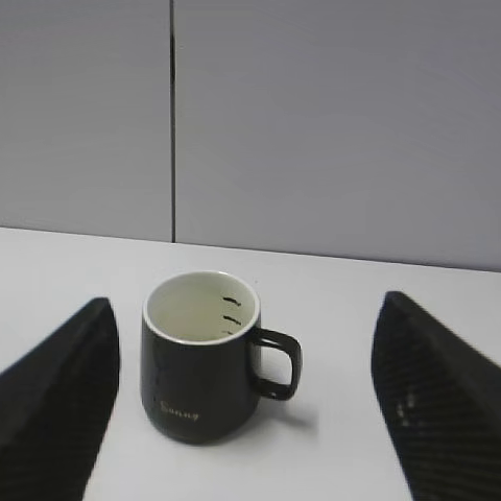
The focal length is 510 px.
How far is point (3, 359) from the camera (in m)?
0.412
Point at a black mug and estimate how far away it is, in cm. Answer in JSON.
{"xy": [203, 359], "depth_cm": 31.8}
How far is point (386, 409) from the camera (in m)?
0.114
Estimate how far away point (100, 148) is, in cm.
52.6
